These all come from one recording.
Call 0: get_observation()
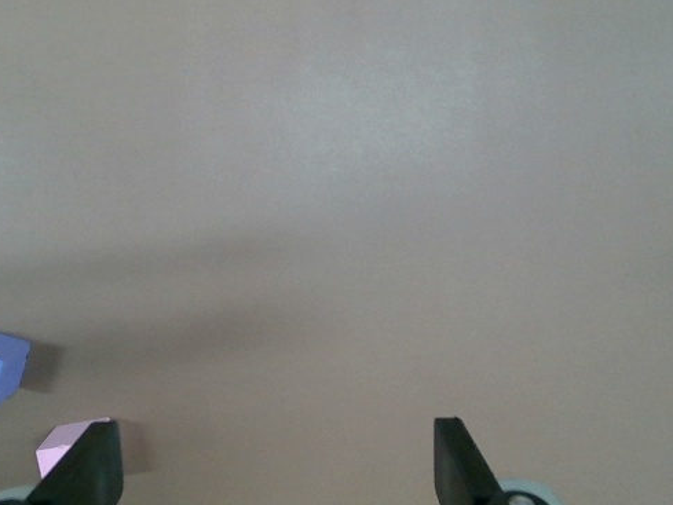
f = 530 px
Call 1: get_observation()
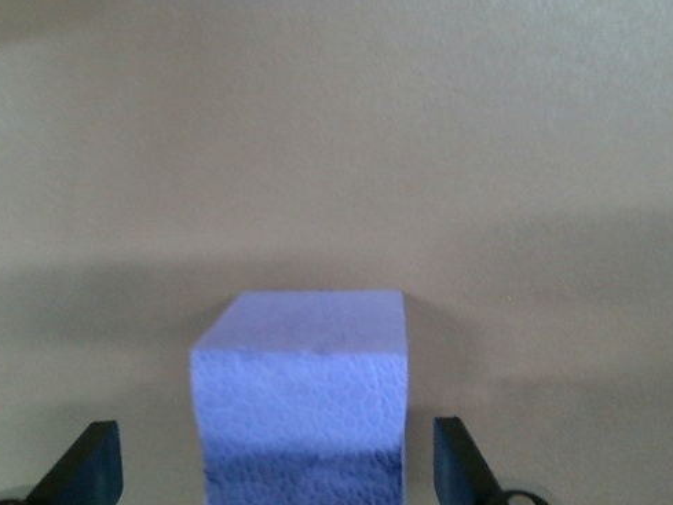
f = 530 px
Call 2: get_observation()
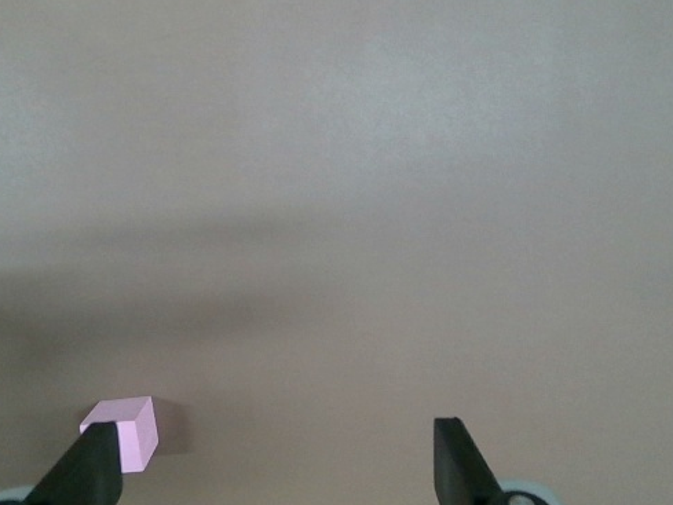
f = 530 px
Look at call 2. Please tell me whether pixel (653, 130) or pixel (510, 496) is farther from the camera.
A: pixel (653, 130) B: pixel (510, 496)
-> A
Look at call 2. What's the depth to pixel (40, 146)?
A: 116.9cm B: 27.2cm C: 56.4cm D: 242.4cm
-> C
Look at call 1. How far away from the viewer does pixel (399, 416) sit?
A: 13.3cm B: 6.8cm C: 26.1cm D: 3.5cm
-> A
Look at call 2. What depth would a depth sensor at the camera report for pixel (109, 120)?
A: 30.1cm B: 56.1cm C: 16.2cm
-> B
